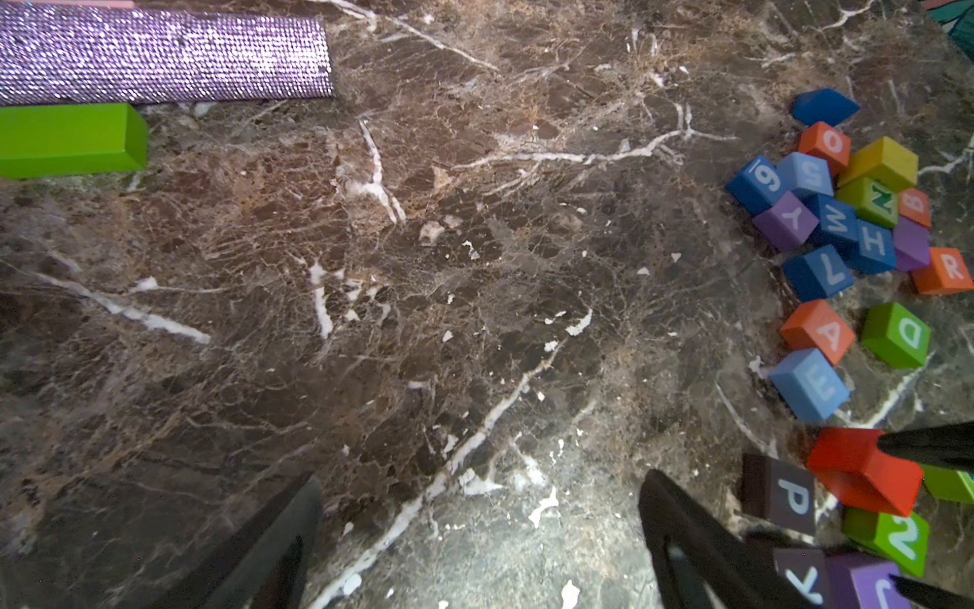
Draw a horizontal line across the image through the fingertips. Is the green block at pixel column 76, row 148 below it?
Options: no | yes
no
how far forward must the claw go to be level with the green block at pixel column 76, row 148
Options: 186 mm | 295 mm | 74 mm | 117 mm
117 mm
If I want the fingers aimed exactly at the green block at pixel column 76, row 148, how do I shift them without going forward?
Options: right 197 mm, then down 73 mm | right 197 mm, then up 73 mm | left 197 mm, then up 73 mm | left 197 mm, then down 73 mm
left 197 mm, then up 73 mm
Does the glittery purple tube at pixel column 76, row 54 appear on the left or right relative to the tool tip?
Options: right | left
left
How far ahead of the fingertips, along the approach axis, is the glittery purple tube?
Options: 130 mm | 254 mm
130 mm
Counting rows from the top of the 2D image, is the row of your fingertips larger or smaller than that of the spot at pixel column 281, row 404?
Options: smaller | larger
larger
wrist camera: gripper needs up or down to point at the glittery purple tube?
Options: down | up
up
